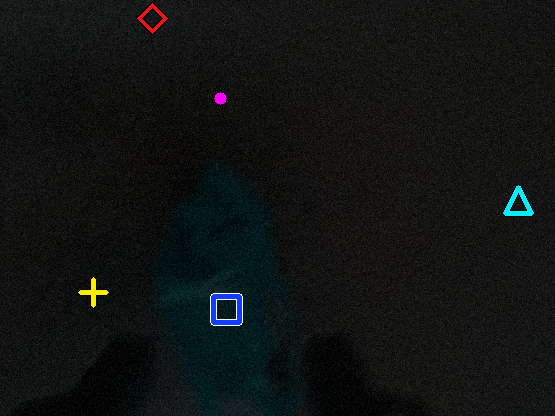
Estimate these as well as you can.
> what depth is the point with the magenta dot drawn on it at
156 mm.
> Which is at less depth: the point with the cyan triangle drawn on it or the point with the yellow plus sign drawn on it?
The point with the yellow plus sign drawn on it.
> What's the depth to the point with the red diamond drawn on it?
140 mm.
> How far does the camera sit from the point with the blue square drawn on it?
129 mm.
